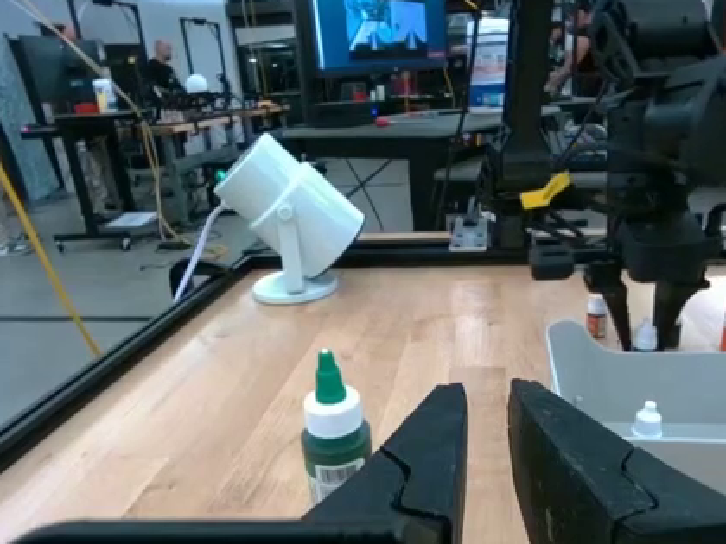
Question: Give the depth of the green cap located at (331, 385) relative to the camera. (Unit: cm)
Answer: 26.0cm

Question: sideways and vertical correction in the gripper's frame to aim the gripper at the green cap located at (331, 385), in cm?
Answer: Left by 5.7cm, then down by 7.2cm

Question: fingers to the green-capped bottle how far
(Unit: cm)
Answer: 16.6cm

